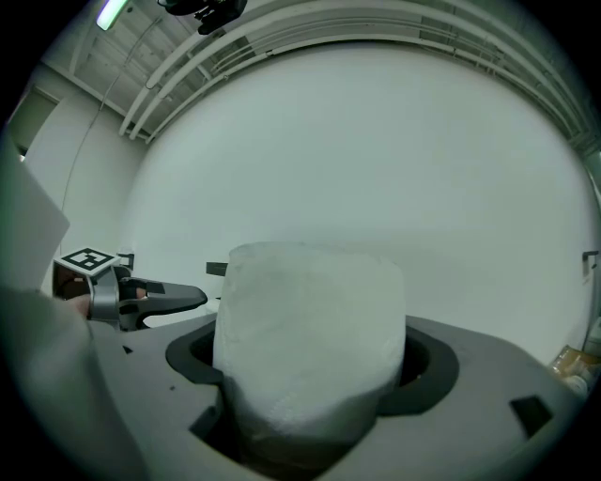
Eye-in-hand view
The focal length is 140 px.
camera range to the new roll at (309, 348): 6 centimeters.
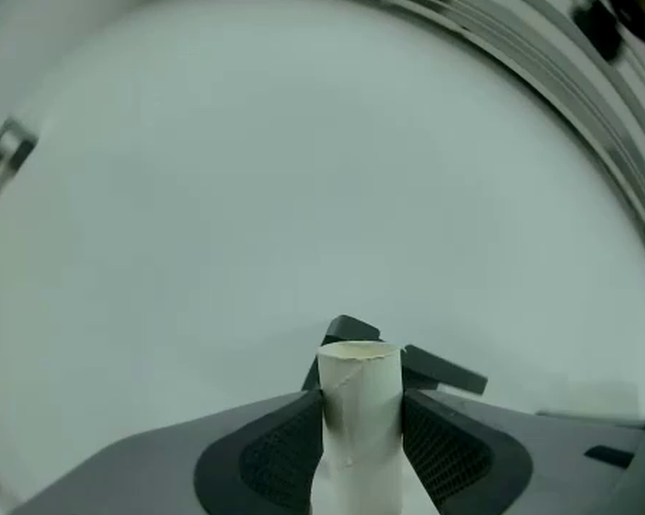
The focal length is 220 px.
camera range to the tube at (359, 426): 9 centimeters.
